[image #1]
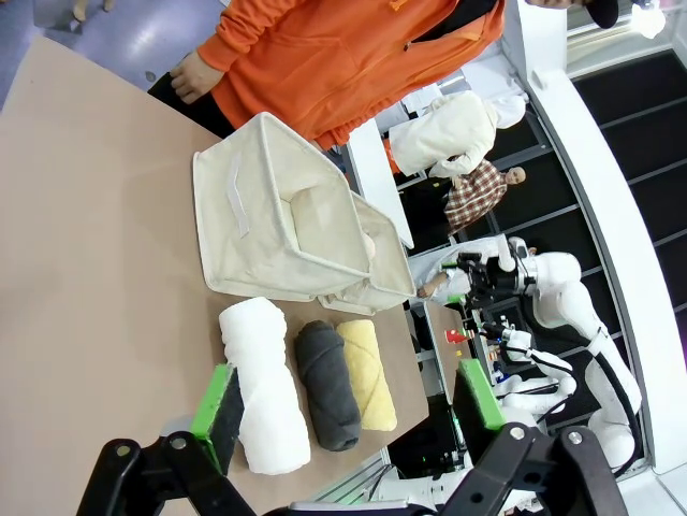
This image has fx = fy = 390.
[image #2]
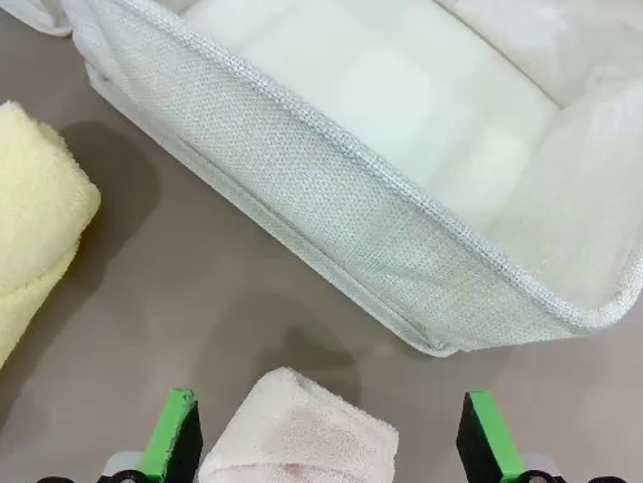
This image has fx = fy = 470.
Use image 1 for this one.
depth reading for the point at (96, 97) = 1.3 feet.
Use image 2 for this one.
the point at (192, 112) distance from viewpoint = 0.6 feet.
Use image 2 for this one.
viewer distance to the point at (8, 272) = 0.6 feet.
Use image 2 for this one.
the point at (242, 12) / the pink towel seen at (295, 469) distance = 0.8 feet.
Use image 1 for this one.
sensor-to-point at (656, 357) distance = 10.1 feet.
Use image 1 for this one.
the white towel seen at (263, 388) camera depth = 1.4 feet.
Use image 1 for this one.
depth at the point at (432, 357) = 7.1 feet.
